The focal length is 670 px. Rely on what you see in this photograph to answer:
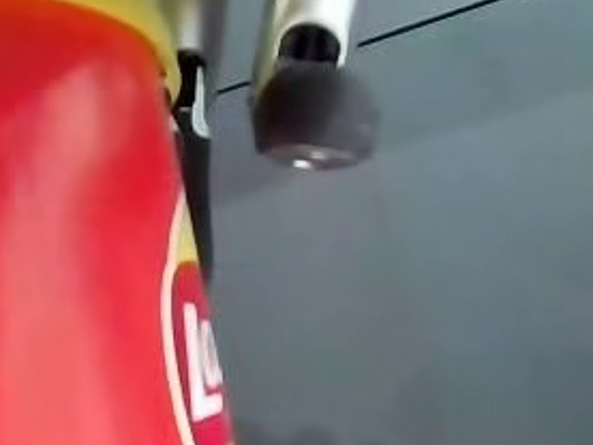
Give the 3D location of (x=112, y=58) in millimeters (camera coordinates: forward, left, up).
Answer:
(75, 21, 19)

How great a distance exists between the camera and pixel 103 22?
74 mm

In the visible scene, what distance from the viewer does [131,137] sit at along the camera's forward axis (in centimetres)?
7.5

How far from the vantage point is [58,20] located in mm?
69

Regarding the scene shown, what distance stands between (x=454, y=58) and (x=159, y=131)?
25.0 cm

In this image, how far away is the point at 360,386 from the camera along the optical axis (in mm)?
320

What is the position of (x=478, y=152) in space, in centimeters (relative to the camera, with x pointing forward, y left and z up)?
(31.5, -7.3, 2.9)

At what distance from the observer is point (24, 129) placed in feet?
0.212

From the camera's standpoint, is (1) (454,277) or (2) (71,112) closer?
(2) (71,112)

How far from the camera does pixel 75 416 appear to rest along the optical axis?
0.062 metres

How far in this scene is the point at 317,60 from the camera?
4.73 inches

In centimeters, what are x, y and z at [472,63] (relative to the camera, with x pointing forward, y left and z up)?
(31.2, -7.0, 6.7)

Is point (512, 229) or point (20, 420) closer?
point (20, 420)

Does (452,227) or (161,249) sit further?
(452,227)

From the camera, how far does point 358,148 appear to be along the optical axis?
12.0 cm

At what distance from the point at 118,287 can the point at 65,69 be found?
0.024 m

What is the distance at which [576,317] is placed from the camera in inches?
12.74

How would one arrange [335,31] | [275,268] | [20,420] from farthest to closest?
[275,268]
[335,31]
[20,420]

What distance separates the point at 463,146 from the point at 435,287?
0.061 m

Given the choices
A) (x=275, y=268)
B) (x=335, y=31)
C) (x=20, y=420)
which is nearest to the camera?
(x=20, y=420)

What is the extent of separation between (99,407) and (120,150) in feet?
0.091

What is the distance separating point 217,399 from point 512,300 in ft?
0.854
